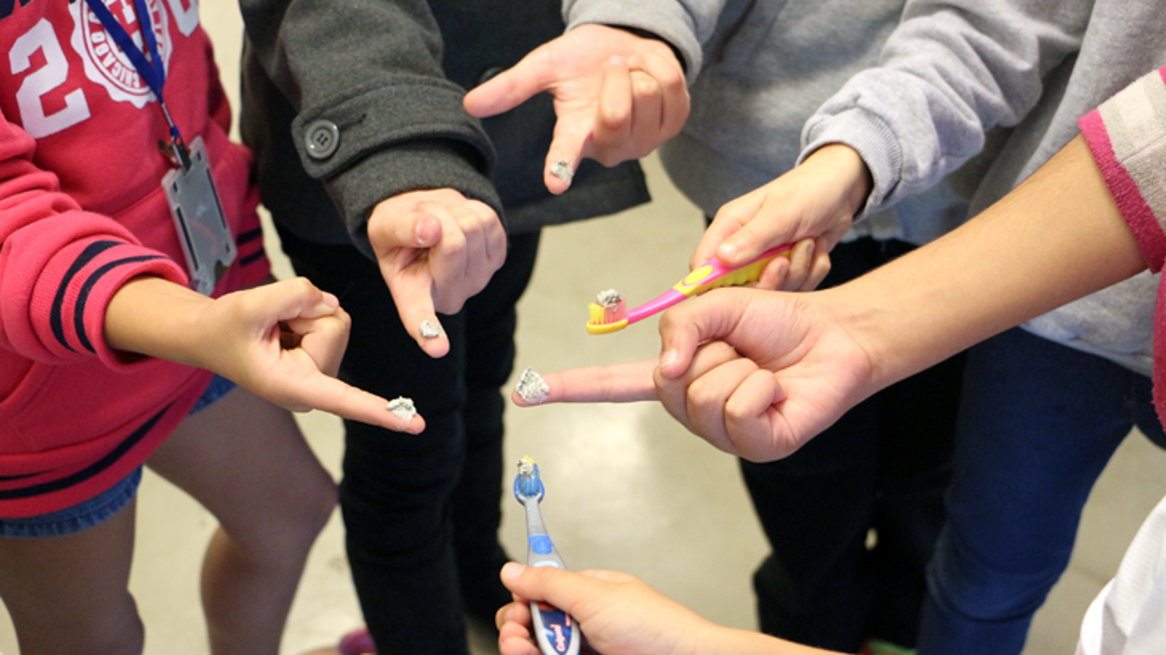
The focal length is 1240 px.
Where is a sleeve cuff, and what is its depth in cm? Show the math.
Location: (864, 146)
Edges: (826, 117), (896, 198)
Apparent size = √((896 − 826)² + (198 − 117)²) = 107 px
True size ≈ 6.2 cm
Depth = focal length × true size / apparent size = 1240 × 6.2 / 107 = 71.9 cm
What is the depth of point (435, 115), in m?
0.697
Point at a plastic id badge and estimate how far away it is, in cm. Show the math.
Location: (200, 221)
Edges: (190, 142), (213, 291)
Apparent size = √((213 − 190)² + (291 − 142)²) = 151 px
True size ≈ 9.2 cm
Depth = focal length × true size / apparent size = 1240 × 9.2 / 151 = 75.5 cm
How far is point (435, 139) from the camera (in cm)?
70.5
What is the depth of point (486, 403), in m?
1.007
